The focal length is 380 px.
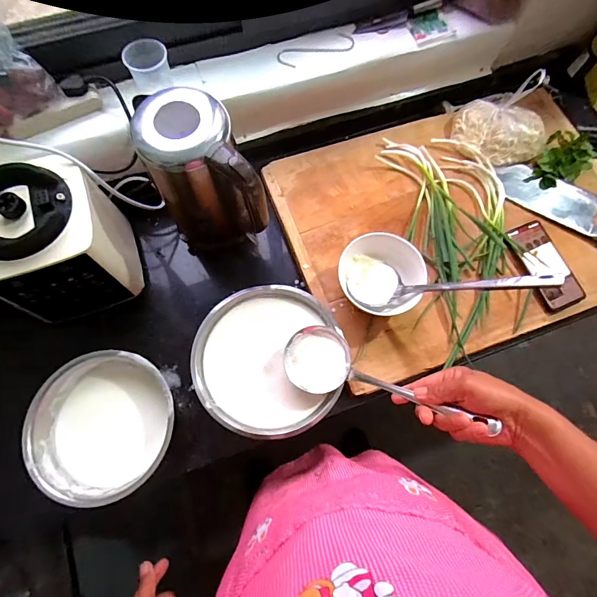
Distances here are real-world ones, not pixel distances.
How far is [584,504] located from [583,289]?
1.391 ft

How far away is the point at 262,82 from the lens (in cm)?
65.6

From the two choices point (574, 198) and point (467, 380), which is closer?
point (467, 380)

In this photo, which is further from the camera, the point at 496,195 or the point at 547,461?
the point at 496,195

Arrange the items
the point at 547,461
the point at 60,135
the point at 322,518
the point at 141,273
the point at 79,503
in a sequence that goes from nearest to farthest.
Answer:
the point at 322,518 < the point at 547,461 < the point at 79,503 < the point at 60,135 < the point at 141,273

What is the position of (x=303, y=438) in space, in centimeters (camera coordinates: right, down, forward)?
(2.0, 51.6, 138.7)

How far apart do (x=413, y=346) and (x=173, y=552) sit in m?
1.043

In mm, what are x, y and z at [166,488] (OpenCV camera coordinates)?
(-419, 606, 1194)

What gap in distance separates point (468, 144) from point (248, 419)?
0.652m

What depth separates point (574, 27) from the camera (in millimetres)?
744

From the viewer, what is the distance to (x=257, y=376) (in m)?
0.627

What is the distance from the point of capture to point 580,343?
4.727ft

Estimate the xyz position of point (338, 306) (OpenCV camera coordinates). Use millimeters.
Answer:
(70, 14, 656)

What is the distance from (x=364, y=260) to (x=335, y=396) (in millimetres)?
233

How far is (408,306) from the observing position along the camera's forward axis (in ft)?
1.970

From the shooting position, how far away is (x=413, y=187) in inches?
28.21

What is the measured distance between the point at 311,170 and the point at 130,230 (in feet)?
1.183

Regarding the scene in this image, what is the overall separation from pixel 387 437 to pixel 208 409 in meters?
0.978

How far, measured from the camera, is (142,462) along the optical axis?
22.56 inches

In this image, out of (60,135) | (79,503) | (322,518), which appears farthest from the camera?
(60,135)

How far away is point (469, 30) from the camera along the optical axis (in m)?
0.672

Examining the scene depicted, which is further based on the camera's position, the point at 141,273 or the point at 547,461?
the point at 141,273

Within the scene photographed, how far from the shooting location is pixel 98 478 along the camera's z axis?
22.31 inches
